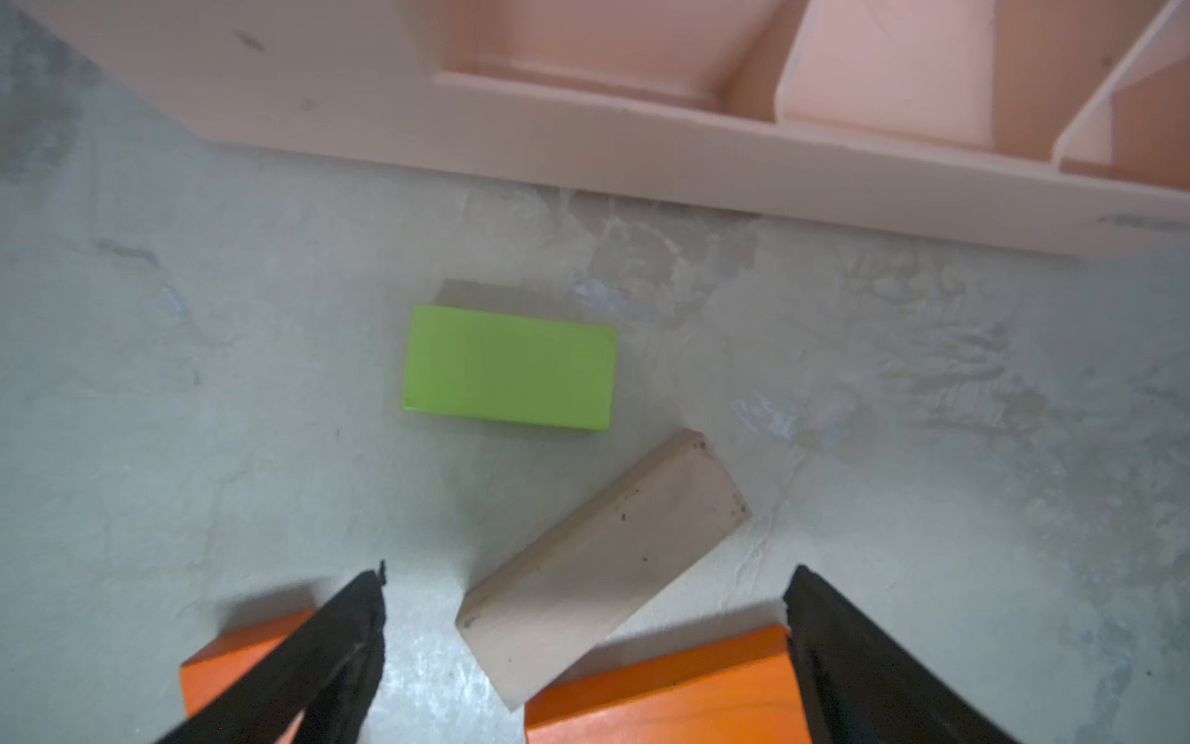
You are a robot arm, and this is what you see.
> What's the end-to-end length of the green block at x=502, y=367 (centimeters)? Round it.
6cm
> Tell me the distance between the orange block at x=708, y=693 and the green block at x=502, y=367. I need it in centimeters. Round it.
11cm
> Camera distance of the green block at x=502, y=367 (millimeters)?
122mm
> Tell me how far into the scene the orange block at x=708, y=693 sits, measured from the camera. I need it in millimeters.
129mm
